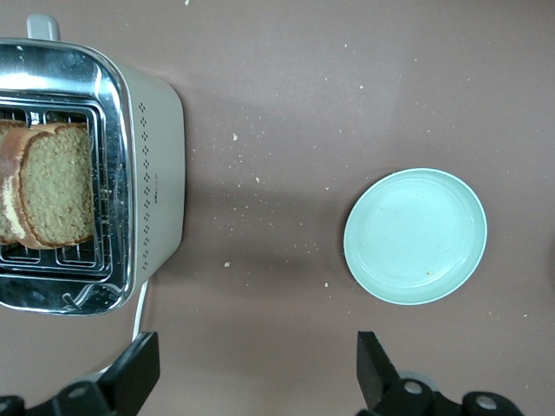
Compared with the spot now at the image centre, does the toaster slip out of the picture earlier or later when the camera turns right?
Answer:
earlier
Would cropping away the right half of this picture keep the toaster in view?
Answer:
yes
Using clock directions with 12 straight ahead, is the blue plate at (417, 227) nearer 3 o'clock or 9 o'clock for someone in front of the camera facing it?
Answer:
9 o'clock
